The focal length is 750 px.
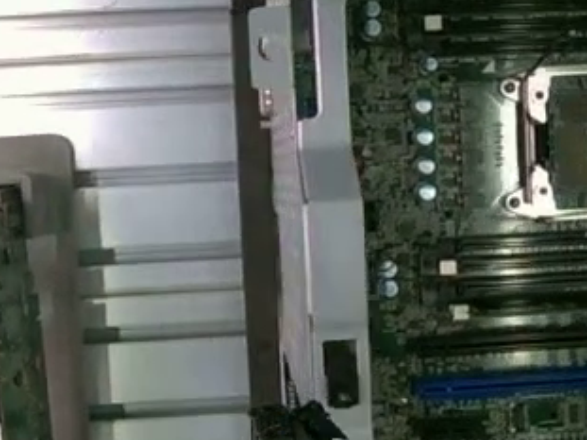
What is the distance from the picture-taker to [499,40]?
36.1cm

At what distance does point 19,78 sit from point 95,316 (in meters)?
0.126

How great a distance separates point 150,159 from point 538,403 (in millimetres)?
229

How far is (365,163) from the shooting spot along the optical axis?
36.1cm

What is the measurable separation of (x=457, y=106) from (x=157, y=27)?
15.4 cm

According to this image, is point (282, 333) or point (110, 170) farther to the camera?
point (110, 170)

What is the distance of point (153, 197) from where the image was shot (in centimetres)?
37.4

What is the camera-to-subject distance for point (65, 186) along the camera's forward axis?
365mm

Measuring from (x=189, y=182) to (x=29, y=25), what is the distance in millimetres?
113

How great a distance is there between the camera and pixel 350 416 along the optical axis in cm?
21.4

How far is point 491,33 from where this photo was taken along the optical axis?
0.361 meters

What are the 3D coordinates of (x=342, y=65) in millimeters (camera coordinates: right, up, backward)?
(15, 47, -224)

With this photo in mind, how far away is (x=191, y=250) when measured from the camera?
1.237 feet

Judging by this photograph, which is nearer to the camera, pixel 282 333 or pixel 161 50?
pixel 282 333

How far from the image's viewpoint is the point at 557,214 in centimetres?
37.0

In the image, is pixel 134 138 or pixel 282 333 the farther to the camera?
pixel 134 138

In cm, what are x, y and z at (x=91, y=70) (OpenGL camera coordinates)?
(-10.2, 7.5, -36.9)

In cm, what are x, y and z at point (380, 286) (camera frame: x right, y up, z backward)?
(4.2, -3.2, -36.3)

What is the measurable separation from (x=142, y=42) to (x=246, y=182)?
89 millimetres

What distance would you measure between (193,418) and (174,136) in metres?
0.144

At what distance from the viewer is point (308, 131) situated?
0.224m
